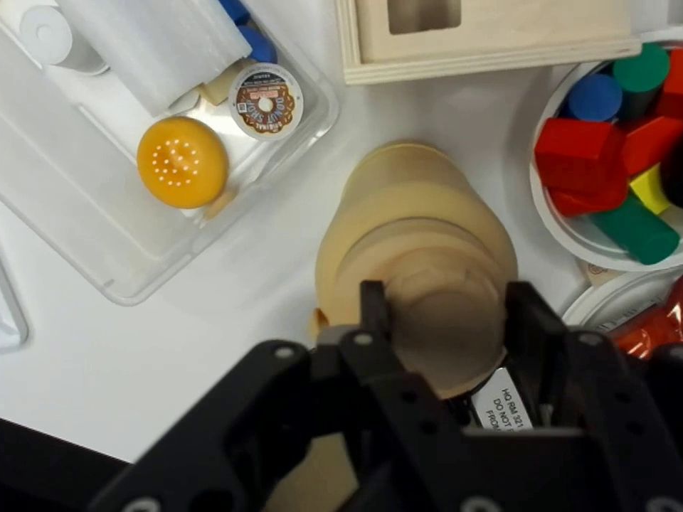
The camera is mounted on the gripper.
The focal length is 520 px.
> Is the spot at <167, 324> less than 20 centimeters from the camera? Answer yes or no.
No
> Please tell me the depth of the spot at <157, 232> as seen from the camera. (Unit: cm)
About 41.2 centimeters
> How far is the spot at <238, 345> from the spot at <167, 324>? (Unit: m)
About 0.068 meters
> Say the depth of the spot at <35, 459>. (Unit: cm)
About 54.8 centimeters
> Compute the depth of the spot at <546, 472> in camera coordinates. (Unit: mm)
About 86 millimeters
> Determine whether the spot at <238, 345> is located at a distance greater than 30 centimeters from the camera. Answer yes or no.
Yes
